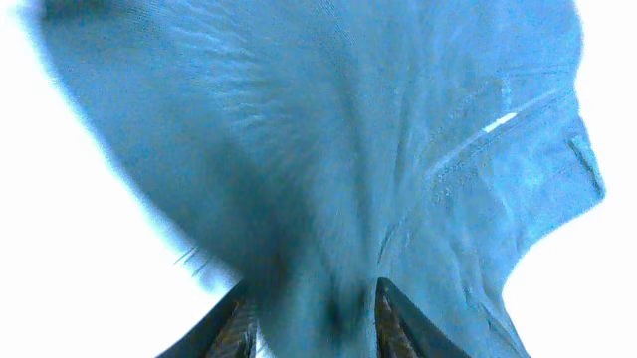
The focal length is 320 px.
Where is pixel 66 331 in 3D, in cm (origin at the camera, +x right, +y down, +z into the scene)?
(-9.2, 5.5, 11.6)

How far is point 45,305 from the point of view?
0.112 meters

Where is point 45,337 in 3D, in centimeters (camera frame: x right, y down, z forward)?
(-9.7, 5.6, 11.4)

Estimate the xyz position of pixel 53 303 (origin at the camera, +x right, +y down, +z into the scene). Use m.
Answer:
(-0.095, 0.044, 0.114)

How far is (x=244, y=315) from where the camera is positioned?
7.8 centimetres

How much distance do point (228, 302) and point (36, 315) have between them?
0.285 feet

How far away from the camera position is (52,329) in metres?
0.114

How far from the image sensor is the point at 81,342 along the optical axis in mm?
118

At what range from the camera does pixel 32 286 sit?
110 millimetres

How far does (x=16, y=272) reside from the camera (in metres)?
0.108

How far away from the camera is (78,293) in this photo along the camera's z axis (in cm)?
11.5

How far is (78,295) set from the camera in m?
0.115

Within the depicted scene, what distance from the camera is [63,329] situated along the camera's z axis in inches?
4.54
